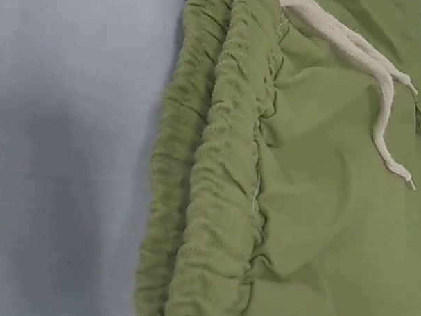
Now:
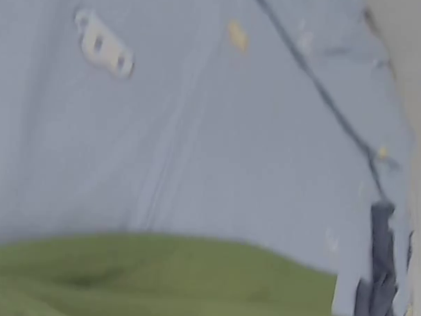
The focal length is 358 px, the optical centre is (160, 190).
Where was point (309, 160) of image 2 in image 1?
out of view
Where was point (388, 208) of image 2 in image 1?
out of view
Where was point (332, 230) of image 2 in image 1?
out of view
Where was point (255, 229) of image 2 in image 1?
out of view
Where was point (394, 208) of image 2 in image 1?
out of view
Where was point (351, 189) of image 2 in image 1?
out of view
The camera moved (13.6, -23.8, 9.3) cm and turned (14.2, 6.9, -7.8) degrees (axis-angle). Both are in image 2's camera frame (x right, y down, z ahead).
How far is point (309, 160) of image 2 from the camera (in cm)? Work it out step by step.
In image 1: out of view, so can't triangulate
Estimated depth ≈ 45.1 cm
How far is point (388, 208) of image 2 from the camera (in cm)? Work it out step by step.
In image 1: out of view, so can't triangulate
Estimated depth ≈ 75.3 cm
